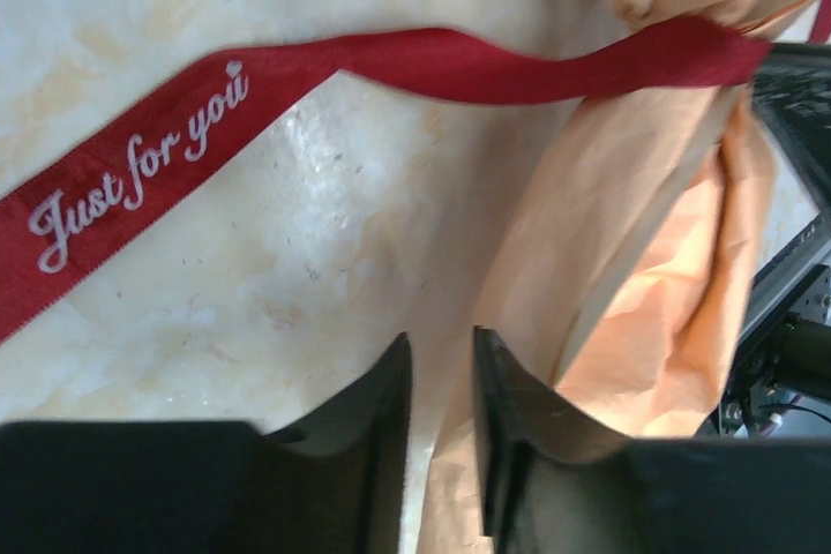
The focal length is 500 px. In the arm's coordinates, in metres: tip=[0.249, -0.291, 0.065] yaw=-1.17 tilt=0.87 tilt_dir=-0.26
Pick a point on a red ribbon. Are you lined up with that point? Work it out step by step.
Red ribbon: pixel (53, 230)
Where the gripper would land if it went straight down: (370, 305)
Offset right in the image ≈ -0.090 m
Offset up in the image ≈ 0.036 m
Image right, in the arm's axes = (cos(yaw), sin(yaw)) = (cos(-1.17), sin(-1.17)) = (0.390, -0.921)
Image up, in the arm's axes = (-sin(yaw), cos(yaw)) = (0.921, 0.390)
Move = offset right × image right + offset up × image up = -0.090 × (0.390, -0.921) + 0.036 × (0.921, 0.390) = (-0.002, 0.097) m
New position = tip + move = (0.249, -0.291) + (-0.002, 0.097) = (0.247, -0.194) m
Distance to move = √((-0.002)² + 0.097²) = 0.097 m
Lined up (within 0.02 m)? 0.097 ≥ 0.02, so no
